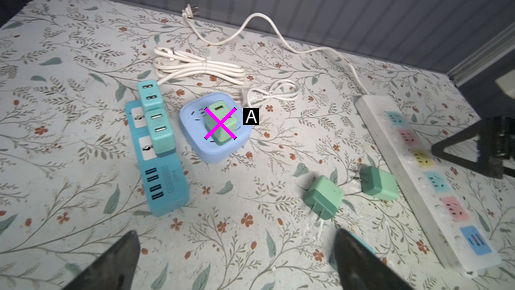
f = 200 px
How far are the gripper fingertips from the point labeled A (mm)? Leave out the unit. 169
